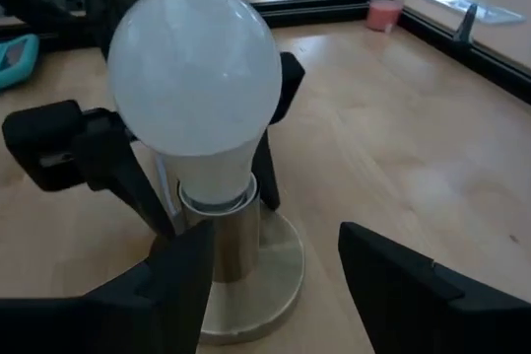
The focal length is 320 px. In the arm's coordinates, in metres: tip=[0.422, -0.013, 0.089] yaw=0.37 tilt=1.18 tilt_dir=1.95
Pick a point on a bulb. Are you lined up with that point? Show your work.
Bulb: at (194, 58)
Going straight down, the gripper lands at: (269, 343)
Offset right in the image: about -0.025 m
Offset up in the image: about 0.028 m
Image right, in the arm's axes = (cos(yaw), sin(yaw)) = (cos(0.37), sin(0.37)) = (0.932, 0.362)
Image up, in the arm's axes = (-sin(yaw), cos(yaw)) = (-0.362, 0.932)
Move = offset right * image right + offset up * image up = -0.025 * (0.932, 0.362) + 0.028 * (-0.362, 0.932) = (-0.033, 0.017) m
New position = tip + move = (0.422, -0.013) + (-0.033, 0.017) = (0.389, 0.004) m
Length of the move = sqrt((-0.033)^2 + 0.017^2) = 0.037 m
Lined up (within 0.02 m)? 0.037 >= 0.02, so no
